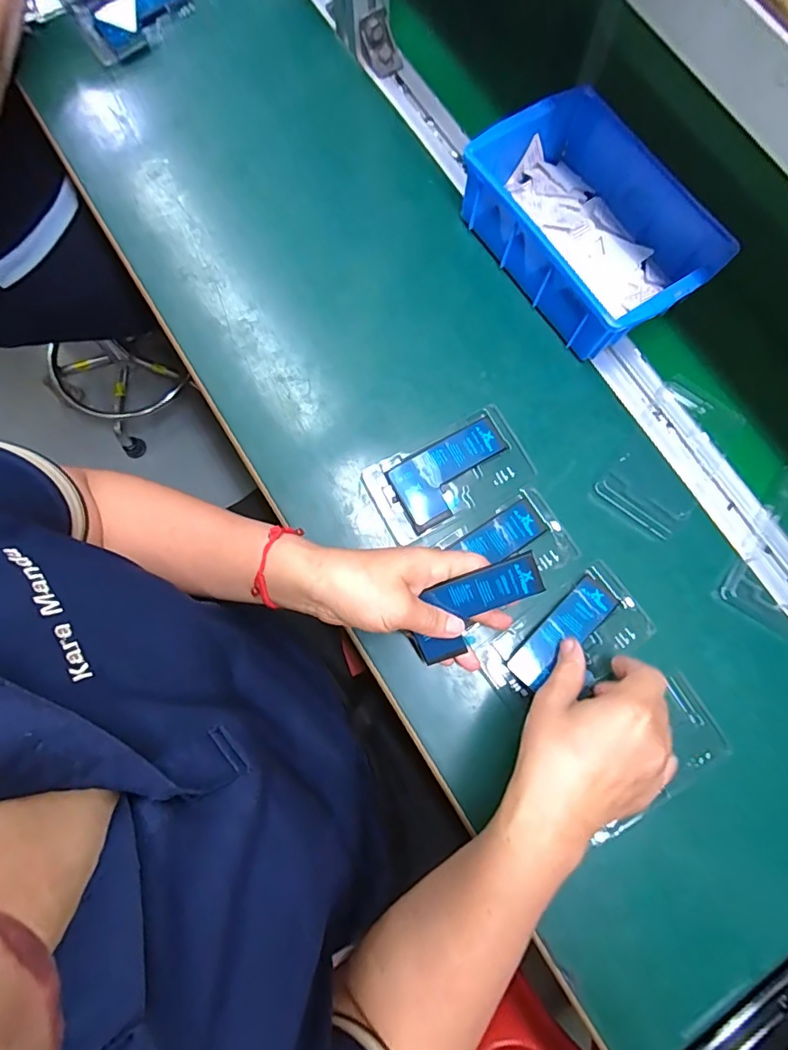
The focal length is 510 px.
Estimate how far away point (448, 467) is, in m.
0.410
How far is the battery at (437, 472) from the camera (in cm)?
41.4
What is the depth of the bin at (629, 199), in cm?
43.1
